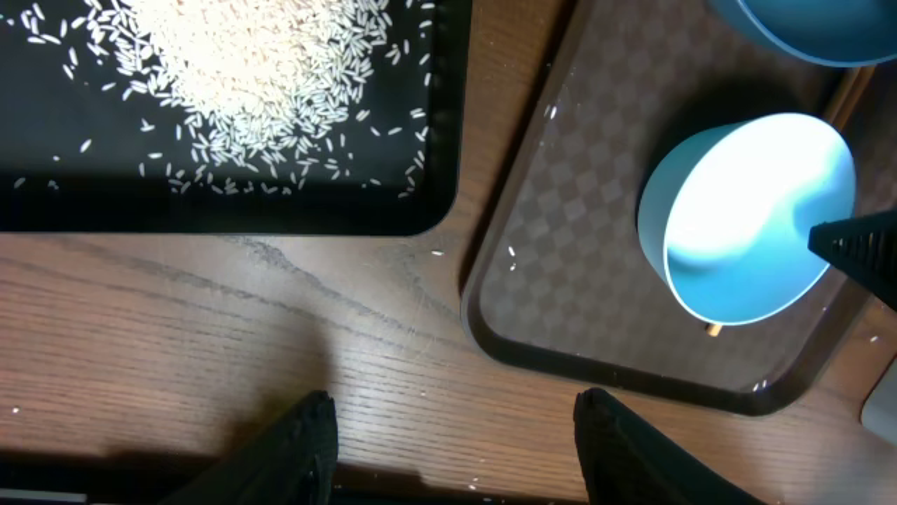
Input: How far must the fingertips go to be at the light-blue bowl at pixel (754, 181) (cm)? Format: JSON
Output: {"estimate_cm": 27.1}
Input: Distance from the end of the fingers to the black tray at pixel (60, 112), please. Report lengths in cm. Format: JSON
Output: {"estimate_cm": 22.8}
